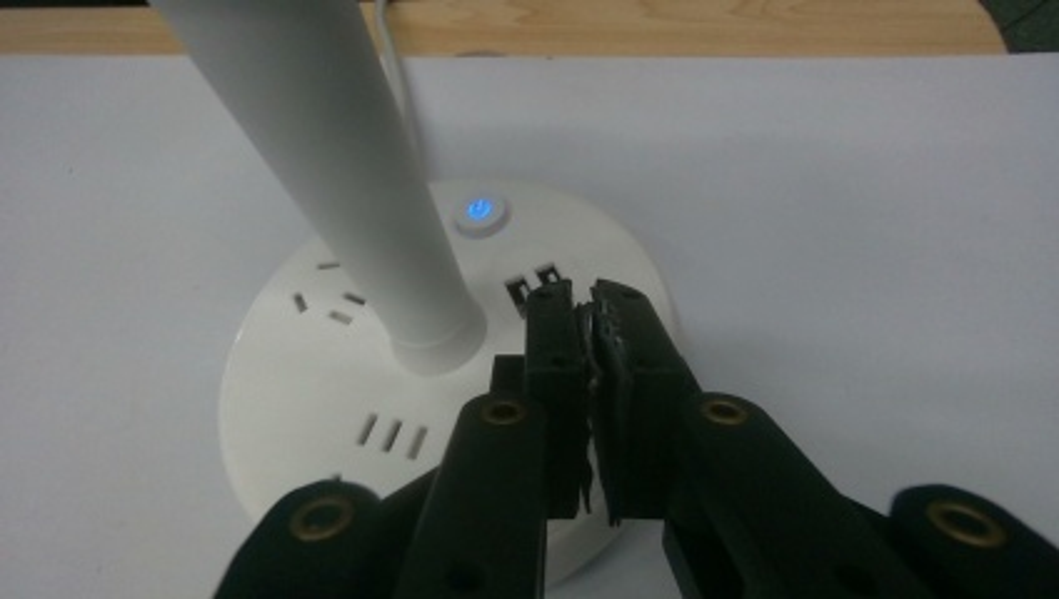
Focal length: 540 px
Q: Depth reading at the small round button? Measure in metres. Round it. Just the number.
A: 0.15
